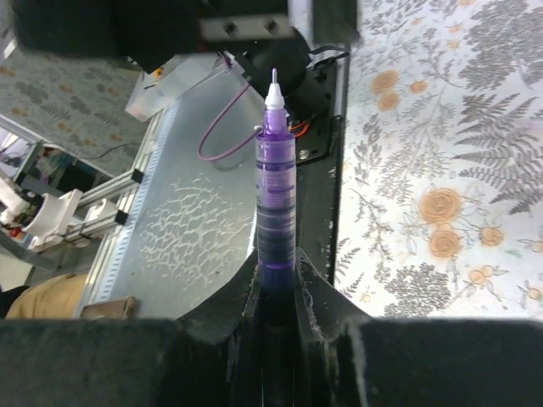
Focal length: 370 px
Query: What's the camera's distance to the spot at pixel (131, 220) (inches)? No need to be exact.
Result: The spot at pixel (131, 220) sits about 30 in away.
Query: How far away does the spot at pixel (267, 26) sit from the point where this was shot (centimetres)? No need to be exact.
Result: It's roughly 18 cm from the lens.
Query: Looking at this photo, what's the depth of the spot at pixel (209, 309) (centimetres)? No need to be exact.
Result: That's 8 cm.
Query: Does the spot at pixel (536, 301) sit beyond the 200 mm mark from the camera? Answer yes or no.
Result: Yes.
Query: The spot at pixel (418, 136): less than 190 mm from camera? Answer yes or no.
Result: No.
